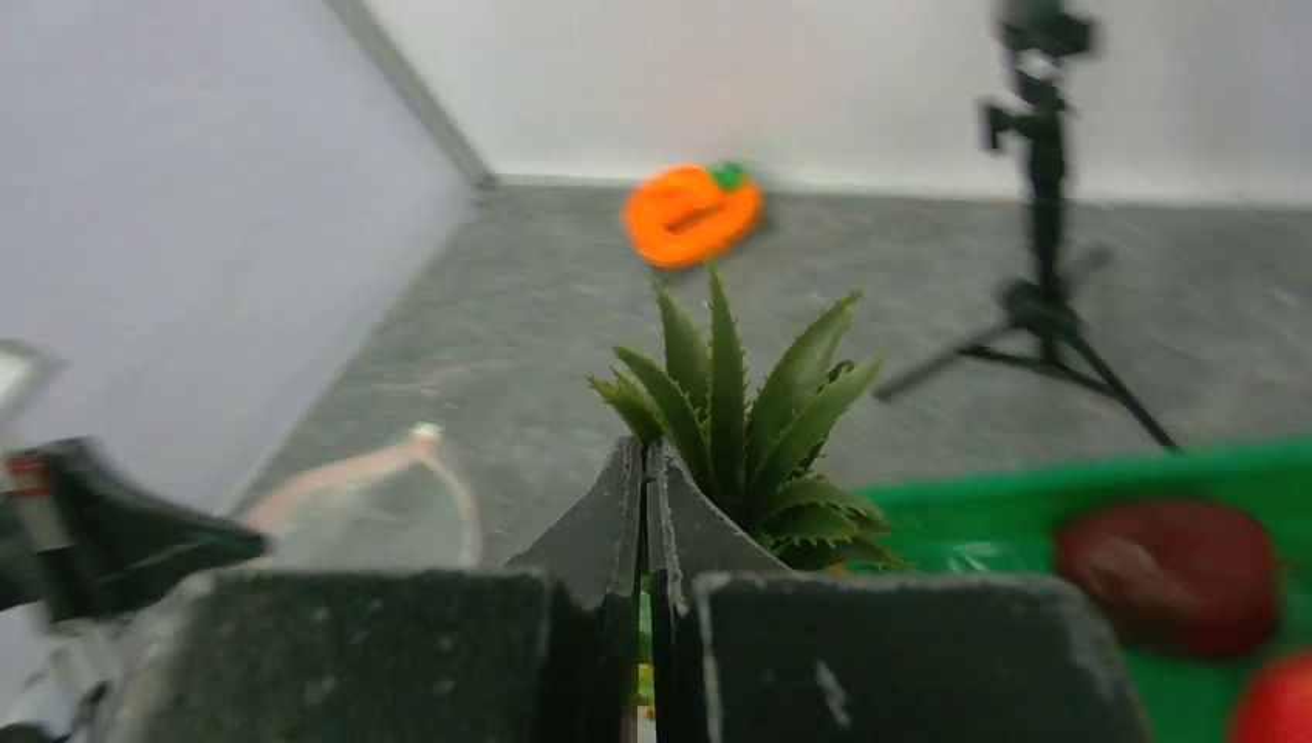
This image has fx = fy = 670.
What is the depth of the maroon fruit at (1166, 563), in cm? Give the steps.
Actual size ≈ 6.8 cm
Endpoints: (1166, 499), (1166, 653)
Apparent size = 653 − 499 = 154 px
Depth = focal length × actual size / apparent size = 670 × 6.8 / 154 = 29.6 cm
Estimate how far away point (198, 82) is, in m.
0.721
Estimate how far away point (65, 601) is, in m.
0.349
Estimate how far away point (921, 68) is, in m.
0.514
